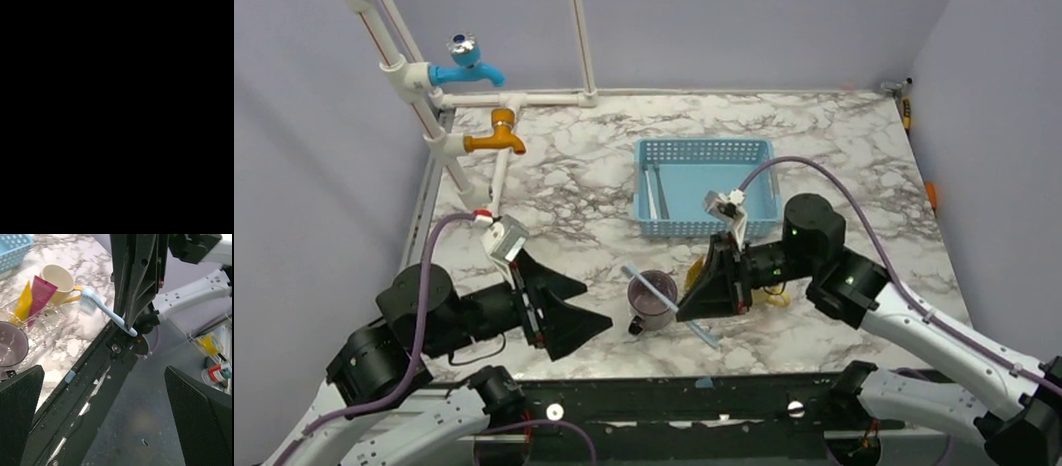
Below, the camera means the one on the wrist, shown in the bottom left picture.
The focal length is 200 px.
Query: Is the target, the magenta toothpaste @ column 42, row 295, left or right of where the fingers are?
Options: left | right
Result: left
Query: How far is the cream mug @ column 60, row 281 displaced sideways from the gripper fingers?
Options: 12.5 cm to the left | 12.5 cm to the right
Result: 12.5 cm to the left
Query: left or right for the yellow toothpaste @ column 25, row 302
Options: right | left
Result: left
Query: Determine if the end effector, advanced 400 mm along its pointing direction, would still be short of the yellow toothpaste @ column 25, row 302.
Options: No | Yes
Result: No
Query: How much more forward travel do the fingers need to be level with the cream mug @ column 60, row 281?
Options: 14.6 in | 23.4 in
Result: 14.6 in
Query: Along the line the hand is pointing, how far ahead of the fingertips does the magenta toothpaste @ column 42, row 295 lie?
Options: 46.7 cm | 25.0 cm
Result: 25.0 cm
